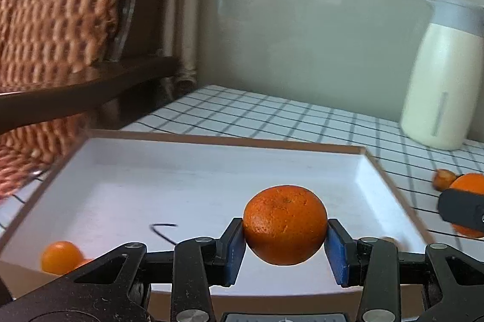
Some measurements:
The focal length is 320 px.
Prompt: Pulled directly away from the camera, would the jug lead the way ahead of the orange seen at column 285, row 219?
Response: yes

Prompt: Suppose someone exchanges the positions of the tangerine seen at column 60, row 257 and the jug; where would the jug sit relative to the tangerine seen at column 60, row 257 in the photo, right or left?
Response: left

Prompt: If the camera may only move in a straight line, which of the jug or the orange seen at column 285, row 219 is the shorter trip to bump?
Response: the orange

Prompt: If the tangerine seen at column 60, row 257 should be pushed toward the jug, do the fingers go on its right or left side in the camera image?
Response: left

